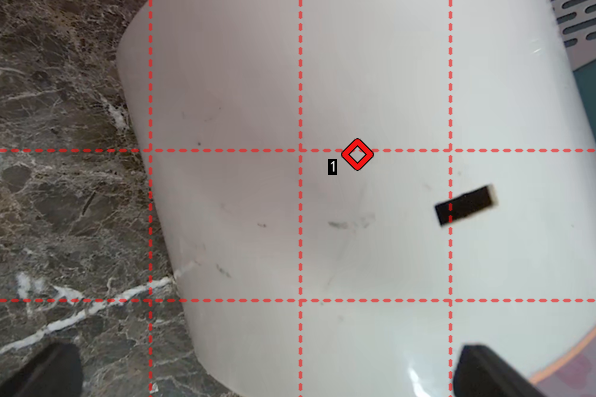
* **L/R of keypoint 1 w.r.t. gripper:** right
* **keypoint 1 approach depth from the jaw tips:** 5.9 cm
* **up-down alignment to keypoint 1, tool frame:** 2.1 cm up
